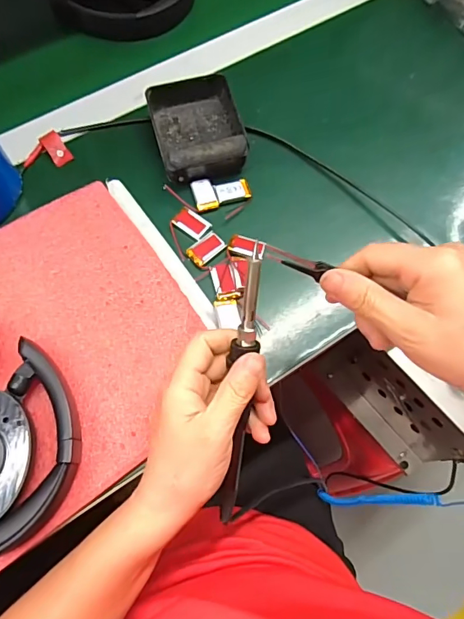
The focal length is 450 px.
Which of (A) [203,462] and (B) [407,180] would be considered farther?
(B) [407,180]

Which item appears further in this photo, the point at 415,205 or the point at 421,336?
the point at 415,205

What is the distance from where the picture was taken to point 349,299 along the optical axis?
257 mm

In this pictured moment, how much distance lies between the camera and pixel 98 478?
12.31 inches

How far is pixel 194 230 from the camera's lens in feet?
1.287

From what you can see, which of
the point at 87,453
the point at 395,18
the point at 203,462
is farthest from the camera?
the point at 395,18

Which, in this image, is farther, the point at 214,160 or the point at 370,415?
the point at 370,415

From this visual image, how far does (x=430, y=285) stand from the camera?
0.237 metres

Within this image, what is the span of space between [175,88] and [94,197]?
0.137m

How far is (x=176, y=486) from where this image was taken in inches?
10.33

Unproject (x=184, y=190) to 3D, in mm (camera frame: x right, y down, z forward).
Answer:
(-44, -109, 409)

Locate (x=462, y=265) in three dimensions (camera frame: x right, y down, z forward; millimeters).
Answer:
(119, -23, 237)

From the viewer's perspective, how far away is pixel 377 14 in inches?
20.19

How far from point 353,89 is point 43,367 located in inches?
16.42

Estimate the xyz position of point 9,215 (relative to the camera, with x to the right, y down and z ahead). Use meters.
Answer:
(-0.197, -0.084, 0.390)

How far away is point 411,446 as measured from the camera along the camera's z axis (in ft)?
2.150

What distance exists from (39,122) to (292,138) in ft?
0.802

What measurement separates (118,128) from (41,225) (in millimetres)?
129

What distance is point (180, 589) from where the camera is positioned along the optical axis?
33.5cm

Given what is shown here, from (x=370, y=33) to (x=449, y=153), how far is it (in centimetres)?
17.3

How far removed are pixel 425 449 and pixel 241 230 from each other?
453 mm

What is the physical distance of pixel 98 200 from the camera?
39.3 centimetres

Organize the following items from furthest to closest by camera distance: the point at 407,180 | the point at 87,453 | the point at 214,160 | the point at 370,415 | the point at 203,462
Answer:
the point at 370,415 → the point at 407,180 → the point at 214,160 → the point at 87,453 → the point at 203,462
